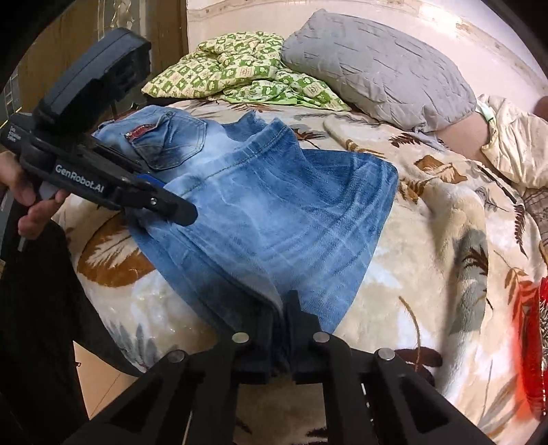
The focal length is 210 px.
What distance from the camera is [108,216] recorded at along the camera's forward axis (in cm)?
18.7

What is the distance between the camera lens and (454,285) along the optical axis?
0.406 feet

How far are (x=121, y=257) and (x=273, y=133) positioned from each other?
194 millimetres

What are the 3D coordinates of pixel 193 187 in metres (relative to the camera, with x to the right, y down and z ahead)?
(-0.073, -0.047, 0.169)

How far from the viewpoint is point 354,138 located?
1.092ft

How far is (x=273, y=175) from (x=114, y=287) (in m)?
0.179

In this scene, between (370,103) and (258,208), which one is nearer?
(258,208)

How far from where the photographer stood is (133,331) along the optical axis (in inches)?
4.84

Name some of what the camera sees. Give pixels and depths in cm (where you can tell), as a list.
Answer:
- jeans (281, 223): 15.6 cm
- grey pillow (377, 65)
- leaf-patterned blanket (445, 240): 14.9 cm
- green patterned cloth (233, 75): 43.5 cm

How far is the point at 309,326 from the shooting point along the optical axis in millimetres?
85

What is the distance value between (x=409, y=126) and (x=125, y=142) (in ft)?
1.774

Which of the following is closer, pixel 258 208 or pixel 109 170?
pixel 109 170

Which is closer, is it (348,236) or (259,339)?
(259,339)

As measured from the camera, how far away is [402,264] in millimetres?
153

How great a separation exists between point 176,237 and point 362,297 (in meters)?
0.142

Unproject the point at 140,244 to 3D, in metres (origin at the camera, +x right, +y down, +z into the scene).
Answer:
(-0.115, 0.002, 0.151)

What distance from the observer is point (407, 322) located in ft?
0.394

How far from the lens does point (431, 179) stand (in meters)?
0.199
